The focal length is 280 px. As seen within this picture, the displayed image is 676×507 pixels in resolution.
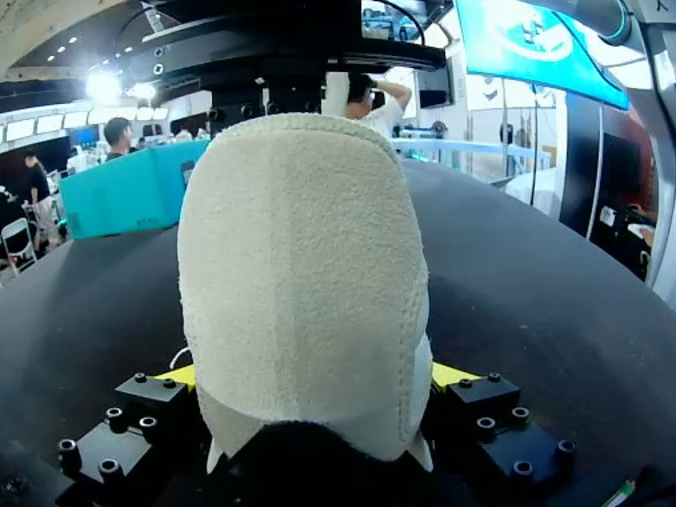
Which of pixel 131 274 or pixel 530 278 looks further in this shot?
pixel 131 274

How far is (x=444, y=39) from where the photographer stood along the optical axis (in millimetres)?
3718

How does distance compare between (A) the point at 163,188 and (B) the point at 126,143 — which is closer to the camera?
(A) the point at 163,188

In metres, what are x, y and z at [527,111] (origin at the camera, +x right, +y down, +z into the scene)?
(2.440, -1.786, 2.651)

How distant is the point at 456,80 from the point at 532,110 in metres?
2.10

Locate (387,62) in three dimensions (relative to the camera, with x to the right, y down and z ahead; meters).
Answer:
(0.021, -0.075, 0.091)

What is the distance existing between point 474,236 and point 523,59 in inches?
51.69

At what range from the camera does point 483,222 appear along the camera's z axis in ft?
1.19

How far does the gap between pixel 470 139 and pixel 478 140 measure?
9.65 inches

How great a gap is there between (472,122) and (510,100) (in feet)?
3.53

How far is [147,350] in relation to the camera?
15.6cm

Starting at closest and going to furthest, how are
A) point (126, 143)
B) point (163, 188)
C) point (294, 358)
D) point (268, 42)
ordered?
1. point (294, 358)
2. point (268, 42)
3. point (163, 188)
4. point (126, 143)

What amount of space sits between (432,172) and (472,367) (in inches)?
26.87

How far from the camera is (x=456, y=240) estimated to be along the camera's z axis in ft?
0.99

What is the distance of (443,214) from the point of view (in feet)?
1.29

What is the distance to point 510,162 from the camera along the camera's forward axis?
2.48 m

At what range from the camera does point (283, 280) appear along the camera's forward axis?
0.176 feet

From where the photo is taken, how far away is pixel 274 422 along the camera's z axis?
52 millimetres

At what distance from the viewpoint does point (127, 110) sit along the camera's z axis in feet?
13.56

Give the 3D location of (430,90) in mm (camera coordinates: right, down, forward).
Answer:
(1813, -3116, 4562)

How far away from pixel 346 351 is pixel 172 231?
1.413ft

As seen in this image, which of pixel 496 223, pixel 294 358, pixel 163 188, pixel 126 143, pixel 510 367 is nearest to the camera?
pixel 294 358

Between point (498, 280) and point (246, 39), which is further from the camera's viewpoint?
point (498, 280)
